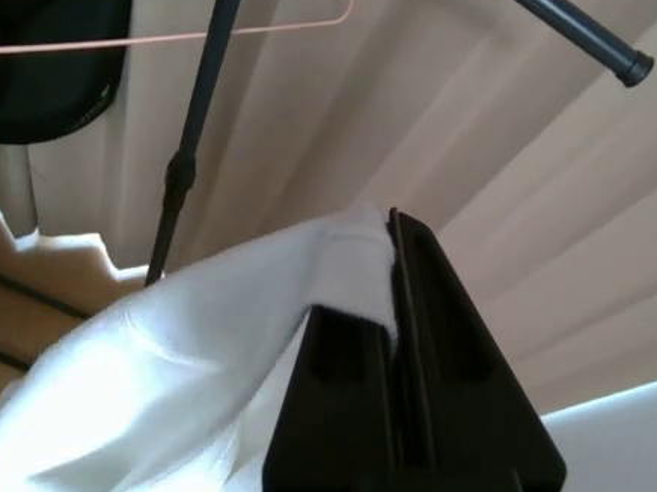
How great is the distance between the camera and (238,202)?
100.8 centimetres

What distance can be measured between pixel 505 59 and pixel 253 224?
0.656 meters

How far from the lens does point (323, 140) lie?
85.9cm

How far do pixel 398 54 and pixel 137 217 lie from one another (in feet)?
2.420

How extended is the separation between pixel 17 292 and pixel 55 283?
0.084 m

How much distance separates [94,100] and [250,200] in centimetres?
34.9

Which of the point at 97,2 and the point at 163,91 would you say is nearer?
the point at 97,2

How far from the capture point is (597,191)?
0.723 m

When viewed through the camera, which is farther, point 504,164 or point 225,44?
point 504,164

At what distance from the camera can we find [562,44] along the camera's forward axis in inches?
23.17

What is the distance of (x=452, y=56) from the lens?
0.650 m

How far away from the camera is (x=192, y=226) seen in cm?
107.2

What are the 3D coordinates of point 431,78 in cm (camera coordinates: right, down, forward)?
(14.7, -23.6, 68.3)

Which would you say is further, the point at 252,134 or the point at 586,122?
the point at 252,134

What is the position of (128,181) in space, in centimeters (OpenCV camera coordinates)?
(-41.1, -13.4, 102.4)

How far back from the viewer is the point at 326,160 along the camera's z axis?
875 mm

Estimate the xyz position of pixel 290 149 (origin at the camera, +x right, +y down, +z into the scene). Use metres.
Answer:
(-0.068, -0.177, 0.902)

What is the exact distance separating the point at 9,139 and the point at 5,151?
0.295 m

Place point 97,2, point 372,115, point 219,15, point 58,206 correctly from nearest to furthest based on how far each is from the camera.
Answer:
1. point 219,15
2. point 97,2
3. point 372,115
4. point 58,206

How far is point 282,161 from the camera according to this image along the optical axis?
931 millimetres

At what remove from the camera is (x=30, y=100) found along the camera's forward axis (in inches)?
26.20

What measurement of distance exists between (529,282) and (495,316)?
0.448ft

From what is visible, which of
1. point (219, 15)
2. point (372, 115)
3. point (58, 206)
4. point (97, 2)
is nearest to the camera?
point (219, 15)
